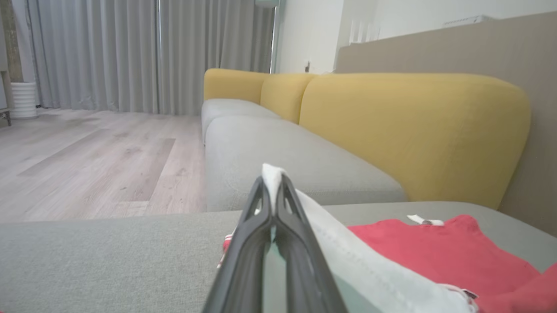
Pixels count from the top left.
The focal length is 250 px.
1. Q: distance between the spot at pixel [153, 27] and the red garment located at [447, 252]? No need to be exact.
About 3.7 meters
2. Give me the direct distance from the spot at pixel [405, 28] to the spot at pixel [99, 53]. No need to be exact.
About 3.4 meters
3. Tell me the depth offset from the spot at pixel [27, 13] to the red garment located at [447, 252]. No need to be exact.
About -2.2 meters
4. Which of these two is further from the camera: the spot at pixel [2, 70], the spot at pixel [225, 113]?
The spot at pixel [2, 70]
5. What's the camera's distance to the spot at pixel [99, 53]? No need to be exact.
About 2.9 meters
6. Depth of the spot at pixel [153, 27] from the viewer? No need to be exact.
About 3.0 meters
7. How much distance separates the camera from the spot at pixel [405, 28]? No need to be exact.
About 1.6 meters
